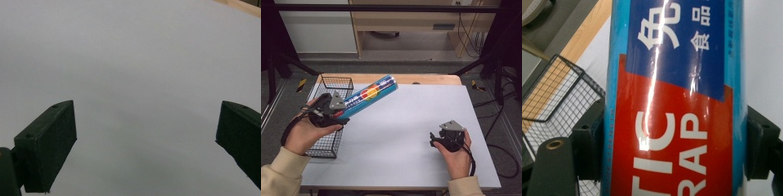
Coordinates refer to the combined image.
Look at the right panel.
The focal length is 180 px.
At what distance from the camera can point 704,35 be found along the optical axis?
2.51 inches

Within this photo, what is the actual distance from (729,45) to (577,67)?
0.359 meters

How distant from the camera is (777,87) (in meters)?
0.250

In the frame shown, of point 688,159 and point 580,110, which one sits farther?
point 580,110

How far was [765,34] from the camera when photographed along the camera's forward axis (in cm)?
27.4

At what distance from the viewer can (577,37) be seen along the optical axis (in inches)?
17.42

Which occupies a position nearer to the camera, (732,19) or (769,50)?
(732,19)

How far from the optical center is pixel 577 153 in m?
0.072

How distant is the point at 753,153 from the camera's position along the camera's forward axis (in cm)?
7.5

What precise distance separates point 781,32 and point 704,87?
0.931ft

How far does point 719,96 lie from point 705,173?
0.090ft

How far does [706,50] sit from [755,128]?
0.039 m

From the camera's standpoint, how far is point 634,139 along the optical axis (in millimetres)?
64

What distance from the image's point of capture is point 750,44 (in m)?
0.278

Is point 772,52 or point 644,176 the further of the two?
point 772,52

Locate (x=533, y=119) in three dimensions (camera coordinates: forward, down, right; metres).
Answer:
(0.361, 0.045, -0.248)

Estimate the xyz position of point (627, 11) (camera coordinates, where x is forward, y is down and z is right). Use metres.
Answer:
(0.069, -0.034, -0.010)

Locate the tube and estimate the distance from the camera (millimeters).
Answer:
[675, 101], 62 millimeters
